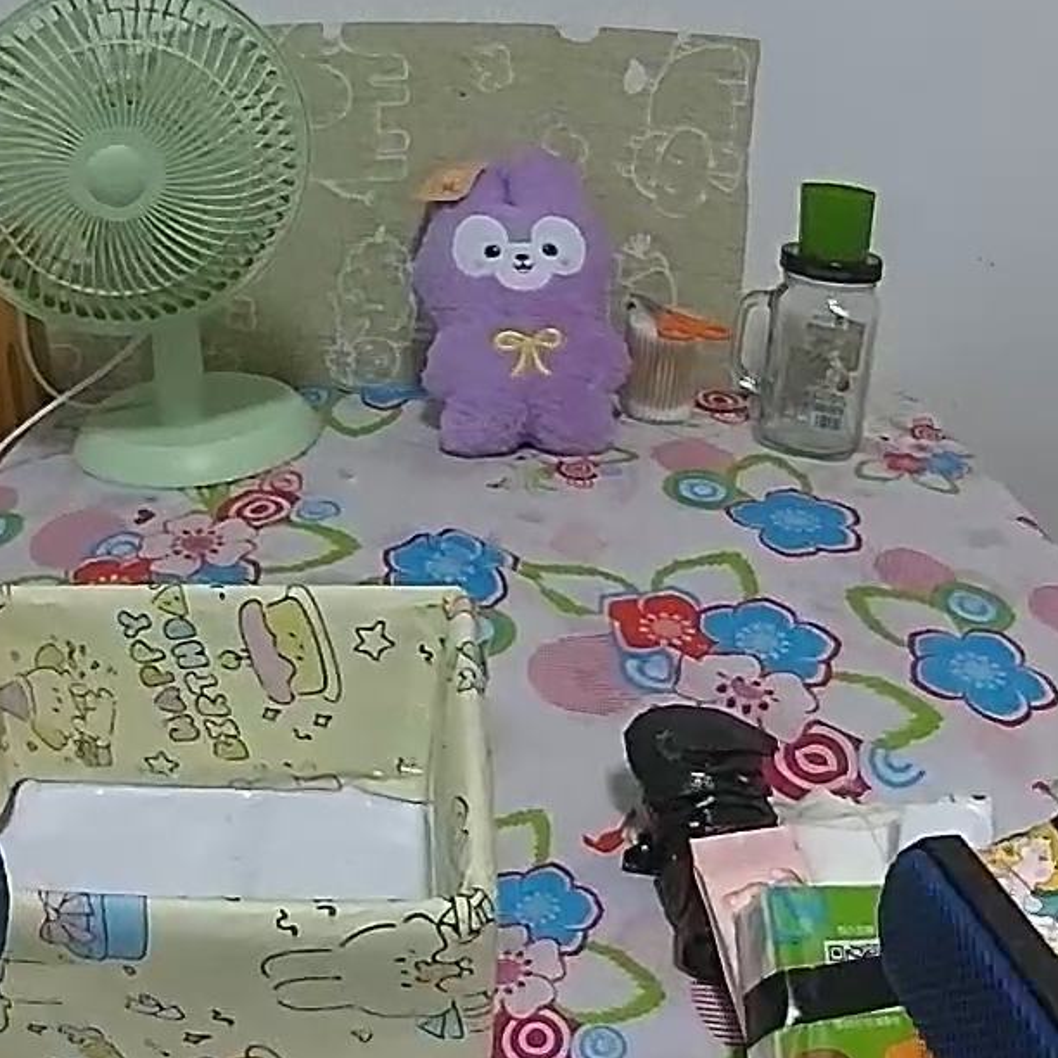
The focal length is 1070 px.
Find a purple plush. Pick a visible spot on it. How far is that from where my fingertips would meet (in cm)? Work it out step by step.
Where the fingertips would meet: at (436, 804), depth: about 13.1 cm
Purple plush: at (529, 360), depth: about 69.3 cm
Ahead = object depth - fingertip depth = 69.3 - 13.1 = 56.2 cm
Right of the fingertips: about 6.0 cm
Down from the fingertips: about -14.4 cm
Straight-line distance = sqrt(ahead^2 + right^2 + down^2) = sqrt(56.2^2 + 6.0^2 + (-14.4)^2) = 58.3 cm
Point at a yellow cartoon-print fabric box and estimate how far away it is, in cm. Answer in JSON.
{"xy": [127, 1000], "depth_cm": 25.0}
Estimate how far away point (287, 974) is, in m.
0.246
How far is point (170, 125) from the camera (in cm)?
54.4
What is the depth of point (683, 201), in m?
0.783
